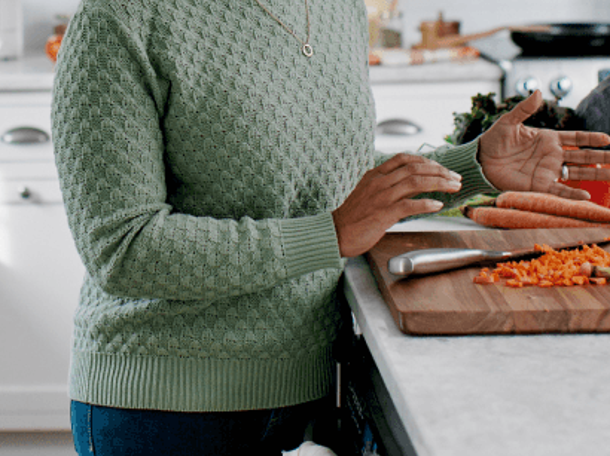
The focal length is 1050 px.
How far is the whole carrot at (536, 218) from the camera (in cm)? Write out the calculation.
Edges: (464, 212), (591, 226)
Real size ≈ 16.0 cm
Apparent size = √((591 - 464)² + (226 - 212)²) = 128 px
Depth = focal length × real size / apparent size = 1050 × 16.0 / 128 = 131.2 cm
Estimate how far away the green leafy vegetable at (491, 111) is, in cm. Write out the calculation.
Edges: (446, 137), (584, 119)
Real size ≈ 20.4 cm
Apparent size = √((584 - 446)² + (137 - 119)²) = 139 px
Depth = focal length × real size / apparent size = 1050 × 20.4 / 139 = 154.1 cm
